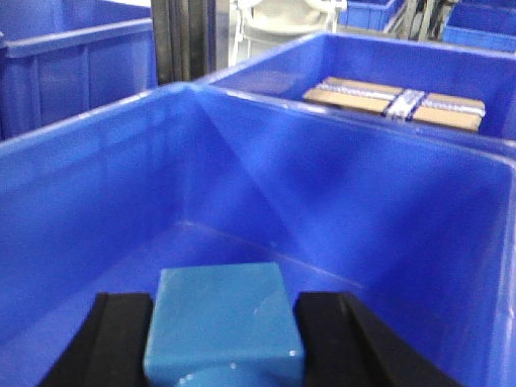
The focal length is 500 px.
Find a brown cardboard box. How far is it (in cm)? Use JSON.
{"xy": [396, 103], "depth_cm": 71.6}
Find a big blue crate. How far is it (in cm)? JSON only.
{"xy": [78, 53], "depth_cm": 68.5}
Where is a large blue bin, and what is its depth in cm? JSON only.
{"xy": [184, 175], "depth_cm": 52.2}
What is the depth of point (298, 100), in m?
0.776
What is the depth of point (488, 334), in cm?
24.1
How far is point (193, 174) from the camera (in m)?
0.523
